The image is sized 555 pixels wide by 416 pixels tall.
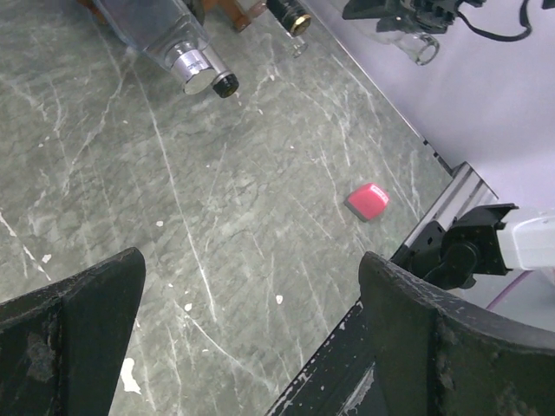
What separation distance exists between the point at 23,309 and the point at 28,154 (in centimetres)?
35.5

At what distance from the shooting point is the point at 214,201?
44.4cm

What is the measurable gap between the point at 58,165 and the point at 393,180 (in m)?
0.470

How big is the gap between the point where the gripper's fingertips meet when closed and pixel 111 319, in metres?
0.056

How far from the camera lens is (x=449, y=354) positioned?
2.97 inches

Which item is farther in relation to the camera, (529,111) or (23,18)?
(529,111)

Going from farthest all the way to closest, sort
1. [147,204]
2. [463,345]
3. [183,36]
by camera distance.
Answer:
[147,204], [183,36], [463,345]

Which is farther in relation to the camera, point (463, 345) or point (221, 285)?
point (221, 285)

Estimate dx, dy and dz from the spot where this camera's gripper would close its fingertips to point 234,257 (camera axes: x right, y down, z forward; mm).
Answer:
(-39, 39, 279)

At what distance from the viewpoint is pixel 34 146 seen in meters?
0.374

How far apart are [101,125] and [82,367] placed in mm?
378

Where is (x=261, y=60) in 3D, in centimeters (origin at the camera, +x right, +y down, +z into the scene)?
(-2.5, -22.8, 57.7)

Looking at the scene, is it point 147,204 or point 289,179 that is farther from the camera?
point 289,179

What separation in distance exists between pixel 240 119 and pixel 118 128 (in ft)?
0.530

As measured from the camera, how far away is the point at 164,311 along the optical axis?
1.215 feet

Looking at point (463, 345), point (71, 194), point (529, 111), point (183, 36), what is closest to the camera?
point (463, 345)

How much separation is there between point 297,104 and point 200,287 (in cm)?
32.1

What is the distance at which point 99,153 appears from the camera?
1.321 feet

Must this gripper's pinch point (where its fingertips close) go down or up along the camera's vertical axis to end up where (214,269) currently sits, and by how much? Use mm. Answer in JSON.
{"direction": "down", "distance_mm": 50}

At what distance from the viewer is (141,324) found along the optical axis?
0.356 meters

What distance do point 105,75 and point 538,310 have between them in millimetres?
762

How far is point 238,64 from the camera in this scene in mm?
551

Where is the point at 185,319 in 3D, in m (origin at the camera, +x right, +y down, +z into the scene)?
(-0.094, 0.113, 0.377)

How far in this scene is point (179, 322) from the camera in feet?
1.223

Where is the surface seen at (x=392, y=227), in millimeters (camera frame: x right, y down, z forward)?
(171, 29, 564)

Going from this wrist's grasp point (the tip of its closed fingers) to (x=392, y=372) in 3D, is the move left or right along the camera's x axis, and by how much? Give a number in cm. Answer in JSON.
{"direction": "right", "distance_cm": 4.4}

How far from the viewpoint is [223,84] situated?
40.9 centimetres
